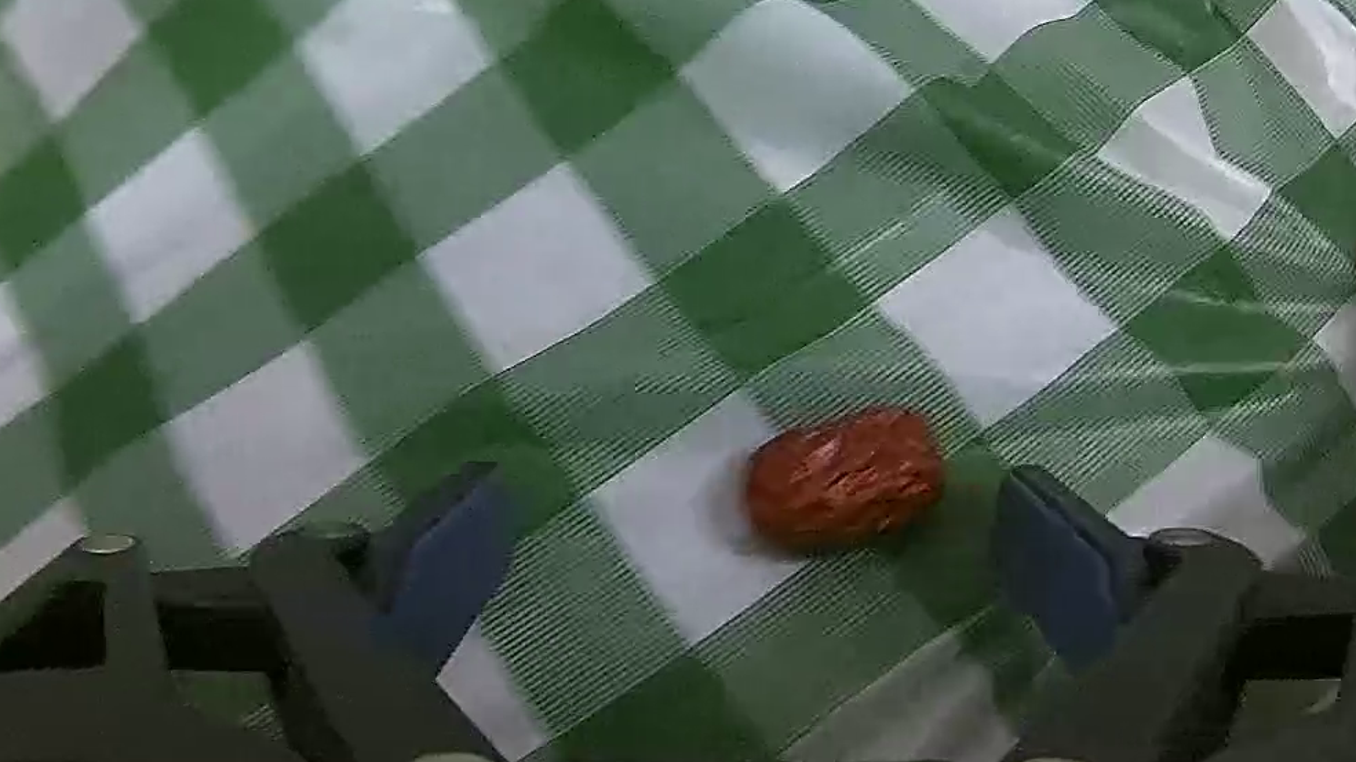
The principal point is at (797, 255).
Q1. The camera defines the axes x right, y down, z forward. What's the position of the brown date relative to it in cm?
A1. (1.3, 3.8, 15.3)

